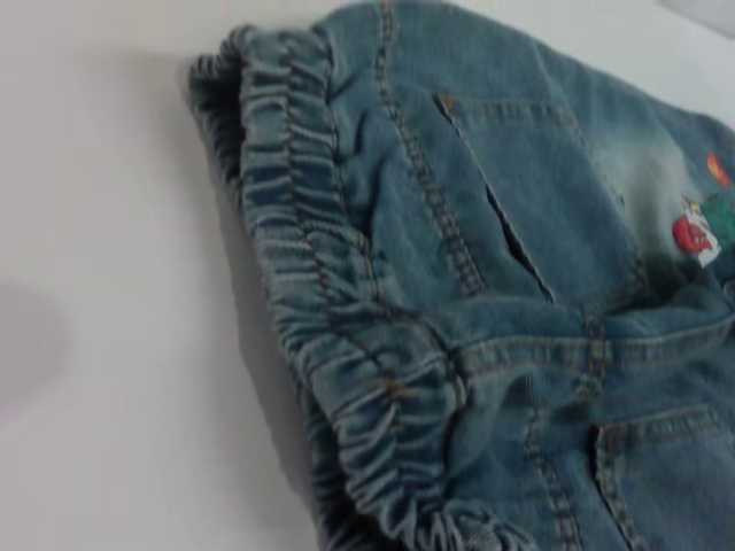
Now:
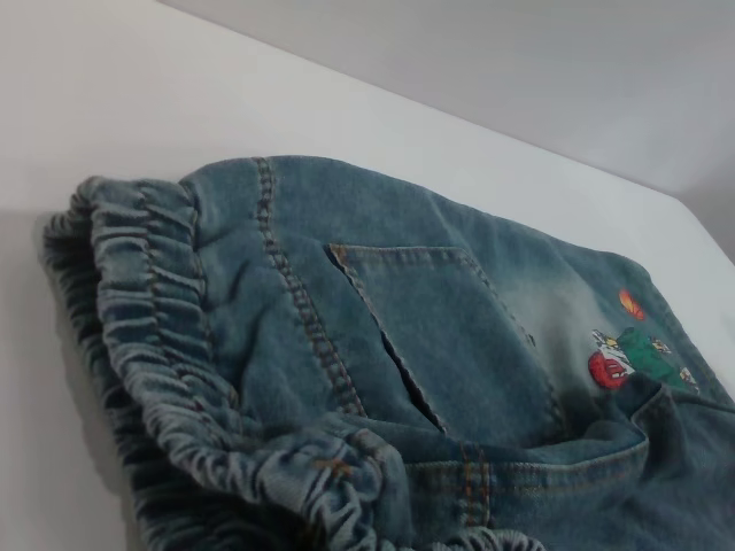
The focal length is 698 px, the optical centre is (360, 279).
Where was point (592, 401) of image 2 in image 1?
[673, 263]
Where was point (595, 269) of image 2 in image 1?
[686, 130]
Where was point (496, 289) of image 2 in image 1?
[591, 147]
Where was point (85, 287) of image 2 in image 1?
[230, 130]
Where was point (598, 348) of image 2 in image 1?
[683, 212]
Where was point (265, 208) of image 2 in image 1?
[382, 56]
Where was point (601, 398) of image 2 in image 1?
[683, 262]
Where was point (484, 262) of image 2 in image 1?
[580, 118]
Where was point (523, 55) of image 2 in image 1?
out of view
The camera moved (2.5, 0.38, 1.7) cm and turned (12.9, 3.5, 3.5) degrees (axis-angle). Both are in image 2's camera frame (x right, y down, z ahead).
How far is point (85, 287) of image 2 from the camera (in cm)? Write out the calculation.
In image 1: (230, 130)
Lens distortion: small
Without the rotation = (230, 130) rotated by (-12.9, -3.5, -3.5) degrees = (184, 298)
Disparity in x = 184 - 85 = 99 px
Pixels from centre = 184 - 360 = -176 px
Depth = (focal length × move right - pixels from centre × move ahead) / disparity = (698 × 2.5 - (-176) × 1.7) / 99 = (1745 - (-299.2)) / 99 = 2044.2 / 99 = 20.6 cm
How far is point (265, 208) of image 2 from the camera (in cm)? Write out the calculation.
In image 1: (382, 56)
Lens distortion: small
Without the rotation = (382, 56) rotated by (-12.9, -3.5, -3.5) degrees = (331, 220)
Disparity in x = 331 - 265 = 66 px
Pixels from centre = 331 - 360 = -29 px
Depth = (focal length × move right - pixels from centre × move ahead) / disparity = (698 × 2.5 - (-29) × 1.7) / 66 = (1745 - (-49.3)) / 66 = 1794.3 / 66 = 27.2 cm
